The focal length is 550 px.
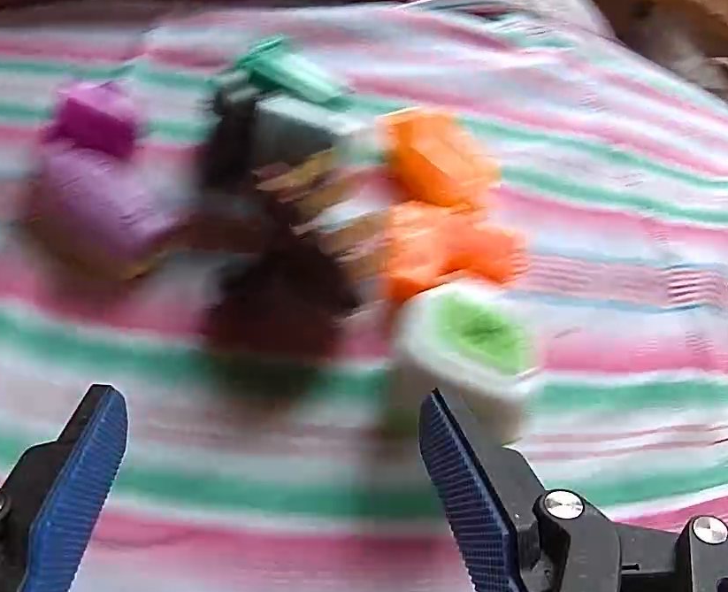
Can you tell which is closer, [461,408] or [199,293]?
[461,408]

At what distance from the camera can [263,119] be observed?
8.32 inches

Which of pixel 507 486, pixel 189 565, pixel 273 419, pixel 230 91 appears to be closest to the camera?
pixel 507 486

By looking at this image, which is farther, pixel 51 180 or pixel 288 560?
pixel 51 180

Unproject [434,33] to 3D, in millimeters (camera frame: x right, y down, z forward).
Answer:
(58, -192, 369)

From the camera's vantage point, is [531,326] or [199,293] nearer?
[199,293]

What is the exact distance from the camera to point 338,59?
0.324 meters

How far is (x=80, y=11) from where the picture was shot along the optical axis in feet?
1.000

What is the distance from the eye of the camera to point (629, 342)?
24.5 cm

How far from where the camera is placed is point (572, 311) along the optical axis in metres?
0.248

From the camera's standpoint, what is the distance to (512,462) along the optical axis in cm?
9.2

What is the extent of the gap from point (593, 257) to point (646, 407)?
8.8 centimetres

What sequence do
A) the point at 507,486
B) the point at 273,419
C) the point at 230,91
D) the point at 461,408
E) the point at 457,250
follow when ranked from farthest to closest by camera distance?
the point at 457,250
the point at 230,91
the point at 273,419
the point at 461,408
the point at 507,486

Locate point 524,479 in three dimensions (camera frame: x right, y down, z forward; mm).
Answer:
(29, 32, 88)

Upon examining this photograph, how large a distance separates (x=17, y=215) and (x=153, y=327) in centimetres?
8.7

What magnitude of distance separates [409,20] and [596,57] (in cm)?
18.5

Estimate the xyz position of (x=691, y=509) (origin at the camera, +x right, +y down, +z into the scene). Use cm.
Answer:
(14.7, 9.5, 19.5)

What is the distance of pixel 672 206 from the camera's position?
0.323 m

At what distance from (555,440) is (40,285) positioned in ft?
0.701

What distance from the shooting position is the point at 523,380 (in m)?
0.162

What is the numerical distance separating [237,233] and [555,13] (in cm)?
40.8

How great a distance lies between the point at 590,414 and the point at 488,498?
15.3cm

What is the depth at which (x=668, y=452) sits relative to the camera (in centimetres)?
21.1
